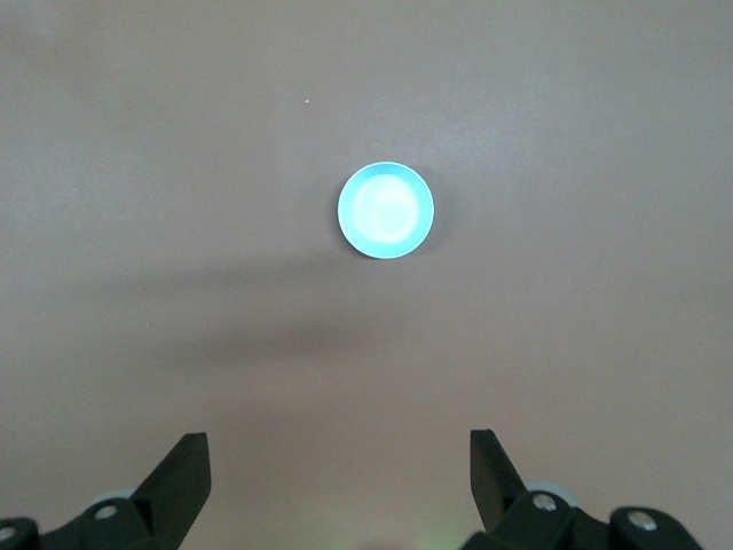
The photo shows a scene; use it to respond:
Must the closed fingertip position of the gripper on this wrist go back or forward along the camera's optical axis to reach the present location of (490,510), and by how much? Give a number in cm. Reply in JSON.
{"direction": "back", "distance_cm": 3.7}

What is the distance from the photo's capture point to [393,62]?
1.857 ft

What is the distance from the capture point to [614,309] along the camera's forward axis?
0.619 metres

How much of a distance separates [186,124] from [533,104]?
456 mm

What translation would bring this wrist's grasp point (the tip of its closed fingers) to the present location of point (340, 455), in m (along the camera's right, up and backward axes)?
(-0.032, -0.207, -0.497)

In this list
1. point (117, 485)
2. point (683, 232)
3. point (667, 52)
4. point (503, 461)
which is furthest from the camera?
point (117, 485)

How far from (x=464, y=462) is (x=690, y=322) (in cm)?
37.9

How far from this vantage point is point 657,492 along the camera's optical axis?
667 mm

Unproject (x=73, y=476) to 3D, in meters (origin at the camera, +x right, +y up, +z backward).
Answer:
(-0.452, -0.305, -0.672)

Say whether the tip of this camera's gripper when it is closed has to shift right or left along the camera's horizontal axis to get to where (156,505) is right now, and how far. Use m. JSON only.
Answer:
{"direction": "left", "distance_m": 0.045}

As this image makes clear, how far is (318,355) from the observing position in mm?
636

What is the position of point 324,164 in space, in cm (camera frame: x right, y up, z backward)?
(-6.0, 15.0, -59.0)

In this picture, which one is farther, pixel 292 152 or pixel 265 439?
pixel 265 439

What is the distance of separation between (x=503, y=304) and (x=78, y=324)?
1.991 ft

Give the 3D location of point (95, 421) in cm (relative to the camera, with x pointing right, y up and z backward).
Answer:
(-40.9, -21.6, -65.6)

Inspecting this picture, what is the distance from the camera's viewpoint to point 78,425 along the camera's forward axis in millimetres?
658

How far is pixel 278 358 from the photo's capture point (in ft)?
2.089

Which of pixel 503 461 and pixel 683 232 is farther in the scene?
pixel 683 232

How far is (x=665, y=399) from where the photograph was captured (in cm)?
64.1

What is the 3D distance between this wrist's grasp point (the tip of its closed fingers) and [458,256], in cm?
47.4

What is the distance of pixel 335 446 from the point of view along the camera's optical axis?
0.659 metres

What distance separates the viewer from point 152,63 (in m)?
0.569

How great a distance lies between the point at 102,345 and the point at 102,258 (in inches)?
5.03

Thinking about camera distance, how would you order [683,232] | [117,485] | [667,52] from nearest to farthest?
[667,52]
[683,232]
[117,485]

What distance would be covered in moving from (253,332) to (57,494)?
1.343ft

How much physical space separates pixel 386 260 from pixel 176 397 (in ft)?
1.203

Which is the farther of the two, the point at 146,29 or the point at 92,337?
the point at 92,337
